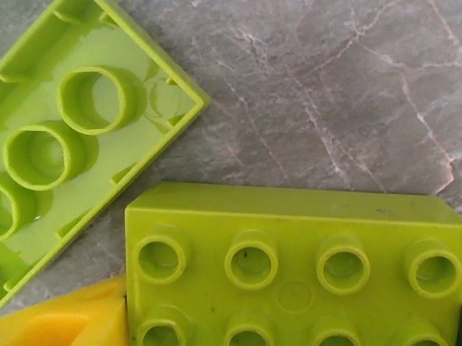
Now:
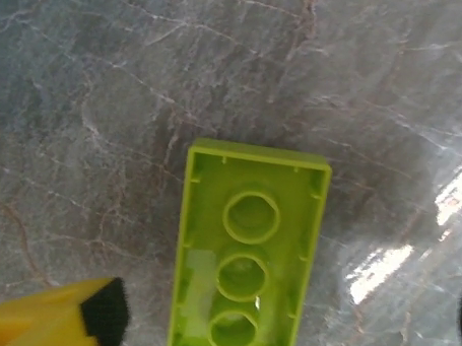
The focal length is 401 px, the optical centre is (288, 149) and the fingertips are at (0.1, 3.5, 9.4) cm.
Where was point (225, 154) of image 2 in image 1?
[107, 10]
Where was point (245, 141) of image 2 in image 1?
[144, 26]
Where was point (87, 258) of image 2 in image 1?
out of view
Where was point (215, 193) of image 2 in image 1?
[81, 56]
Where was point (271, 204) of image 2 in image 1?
[121, 103]
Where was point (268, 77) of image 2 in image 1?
out of view
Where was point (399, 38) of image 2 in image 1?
[357, 26]
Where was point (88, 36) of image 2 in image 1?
out of view
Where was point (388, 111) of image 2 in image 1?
[304, 93]
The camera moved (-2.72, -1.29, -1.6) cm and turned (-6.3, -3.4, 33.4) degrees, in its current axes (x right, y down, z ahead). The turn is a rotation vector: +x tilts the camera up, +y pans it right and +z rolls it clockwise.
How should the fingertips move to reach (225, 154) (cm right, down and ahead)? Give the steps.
Match in image 1: (107, 10)
Lens distortion: small
Without the rotation = (107, 10) rotated by (6.3, 3.4, -33.4) degrees = (71, 84)
Parallax in x = 71 - 225 = -154 px
Pixels from centre = 71 - 288 = -217 px
Depth = (focal length * move right - pixels from centre * move ahead) / parallax = (401 * (-2.72) - (-217) * (-1.6)) / (-154) = (-1090.72 - 347.2) / (-154) = -1437.92 / (-154) = 9.3 cm
Right of the camera = (x - centre x) * depth / focal length = (225 - 288) * 9.3 / 401 = -1.5 cm
Down from the camera = (y - centre y) * depth / focal length = (154 - 149) * 9.3 / 401 = 0.1 cm
From the fingertips = (right, down, depth) - fingertips = (-1.5, 0.1, 9.3) - (0.1, 3.5, 9.4) = (-1.6, -3.4, -0.1) cm
Between the fingers? no
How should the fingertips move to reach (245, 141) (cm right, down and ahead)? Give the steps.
Match in image 1: (144, 26)
Lens distortion: small
Without the rotation = (144, 26) rotated by (6.3, 3.4, -33.4) degrees = (109, 77)
Parallax in x = 109 - 245 = -136 px
Pixels from centre = 109 - 288 = -179 px
Depth = (focal length * move right - pixels from centre * move ahead) / parallax = (401 * (-2.72) - (-179) * (-1.6)) / (-136) = (-1090.72 - 286.4) / (-136) = -1377.12 / (-136) = 10.1 cm
Right of the camera = (x - centre x) * depth / focal length = (245 - 288) * 10.1 / 401 = -1.1 cm
Down from the camera = (y - centre y) * depth / focal length = (141 - 149) * 10.1 / 401 = -0.2 cm
From the fingertips = (right, down, depth) - fingertips = (-1.1, -0.2, 10.1) - (0.1, 3.5, 9.4) = (-1.2, -3.7, 0.7) cm
Between the fingers? no
